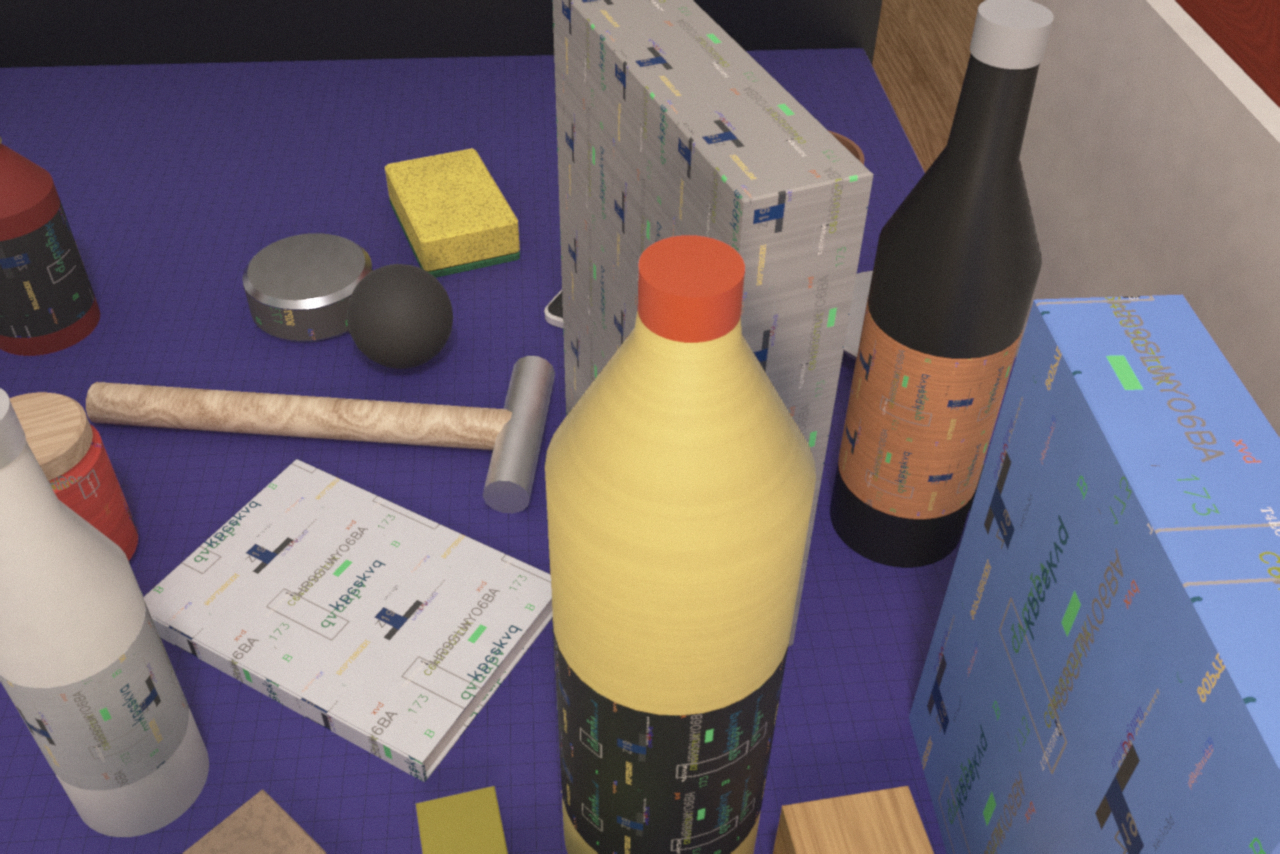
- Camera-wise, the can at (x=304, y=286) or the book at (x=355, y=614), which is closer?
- the book
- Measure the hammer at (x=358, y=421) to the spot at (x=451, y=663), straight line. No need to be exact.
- about 19 cm
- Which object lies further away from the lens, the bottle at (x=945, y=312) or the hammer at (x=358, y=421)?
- the hammer
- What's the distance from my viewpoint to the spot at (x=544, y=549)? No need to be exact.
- about 67 cm
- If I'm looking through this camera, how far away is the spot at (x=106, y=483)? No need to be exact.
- about 62 cm
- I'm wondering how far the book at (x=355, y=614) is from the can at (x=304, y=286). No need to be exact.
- about 27 cm
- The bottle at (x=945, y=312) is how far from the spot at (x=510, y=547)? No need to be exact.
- about 27 cm
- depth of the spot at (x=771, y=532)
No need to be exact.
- about 37 cm
